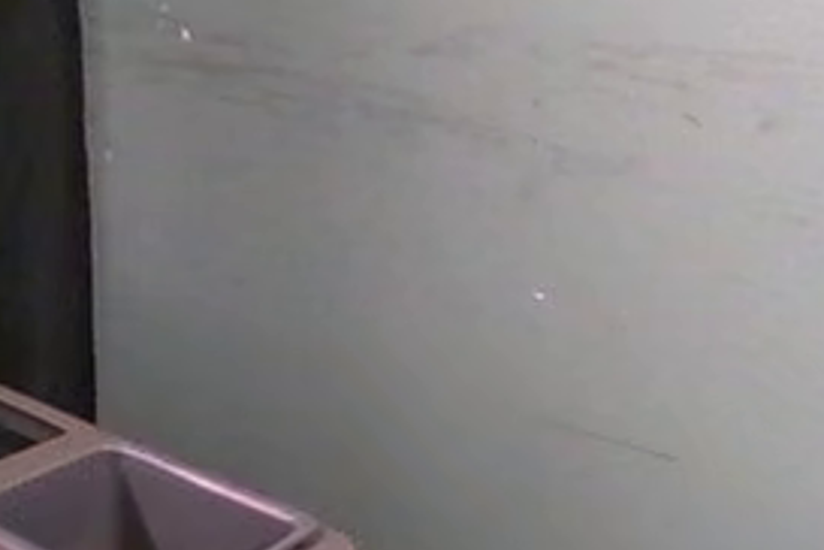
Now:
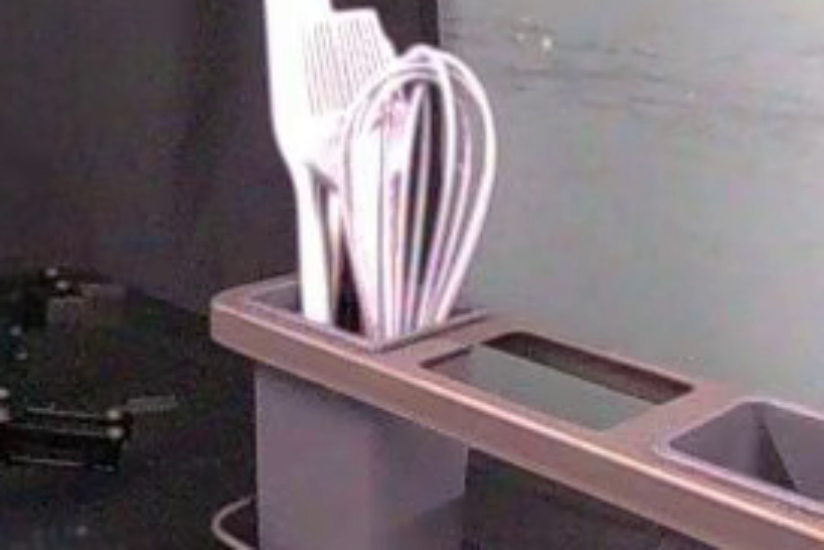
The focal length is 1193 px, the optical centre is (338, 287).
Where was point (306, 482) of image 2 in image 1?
out of view
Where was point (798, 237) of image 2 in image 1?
[419, 234]
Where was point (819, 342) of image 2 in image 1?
[441, 338]
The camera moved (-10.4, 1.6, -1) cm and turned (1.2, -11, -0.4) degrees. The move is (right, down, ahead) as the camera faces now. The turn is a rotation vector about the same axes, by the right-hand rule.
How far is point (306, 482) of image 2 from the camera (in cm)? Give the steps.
In image 1: out of view, so can't triangulate
Depth by eye ~ 37.1 cm
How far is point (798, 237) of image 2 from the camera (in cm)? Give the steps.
In image 1: (419, 234)
Lens distortion: small
With the camera's turn undone = (419, 234) rotated by (-1.2, 11, 0.4) degrees = (655, 259)
Disparity in x = 655 - 798 = -143 px
Pixels from centre = 655 - 338 = 317 px
Depth = (focal length * move right - pixels from centre * move ahead) / disparity = (1193 * (-10.4) - 317 * (-1)) / (-143) = (-12407.2 - (-317)) / (-143) = -12090.2 / (-143) = 84.5 cm
